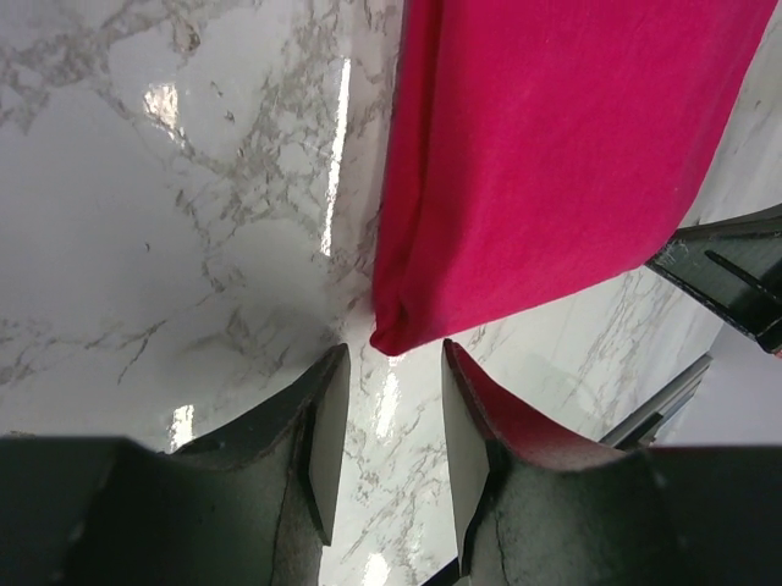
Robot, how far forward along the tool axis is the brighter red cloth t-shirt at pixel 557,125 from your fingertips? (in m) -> 0.050 m
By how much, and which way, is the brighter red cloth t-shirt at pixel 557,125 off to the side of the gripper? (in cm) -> 5.0 cm to the right
